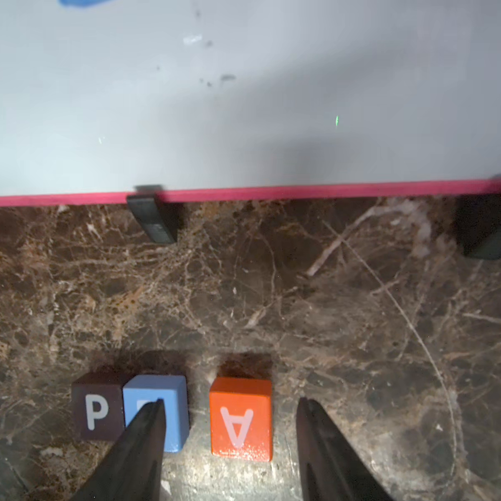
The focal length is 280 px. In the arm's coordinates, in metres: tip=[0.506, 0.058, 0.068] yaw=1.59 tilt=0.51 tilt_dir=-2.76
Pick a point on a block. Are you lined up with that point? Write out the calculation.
Block: pixel (239, 397)
Spot straight below the gripper: (247, 363)
Gap right in the picture: about -0.002 m
Gap up in the picture: about -0.010 m
Picture right, in the arm's axes = (cos(yaw), sin(yaw)) = (cos(1.59), sin(1.59)) = (-0.019, 1.000)
Picture up, in the arm's axes = (-sin(yaw), cos(yaw)) = (-1.000, -0.019)
Move = gap right * picture right + gap up * picture up = -0.002 * (-0.019, 1.000) + (-0.010) * (-1.000, -0.019) = (0.010, -0.002) m
New position = tip + move = (0.506, 0.058) + (0.010, -0.002) = (0.516, 0.056) m
Distance to move = sqrt(0.010^2 + (-0.002)^2) = 0.010 m
Lined up (within 0.02 m)? 0.010 < 0.02, so yes
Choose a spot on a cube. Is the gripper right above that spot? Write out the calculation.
Cube: pixel (97, 401)
Spot straight below the gripper: (247, 363)
Gap right in the picture: about -0.077 m
Gap up in the picture: about -0.020 m
Picture right, in the arm's axes = (cos(yaw), sin(yaw)) = (cos(1.59), sin(1.59)) = (-0.019, 1.000)
Picture up, in the arm's axes = (-sin(yaw), cos(yaw)) = (-1.000, -0.019)
Move = gap right * picture right + gap up * picture up = -0.077 * (-0.019, 1.000) + (-0.020) * (-1.000, -0.019) = (0.021, -0.077) m
New position = tip + move = (0.506, 0.058) + (0.021, -0.077) = (0.527, -0.019) m
Distance to move = sqrt(0.021^2 + (-0.077)^2) = 0.080 m
Lined up (within 0.02 m)? 0.080 >= 0.02, so no
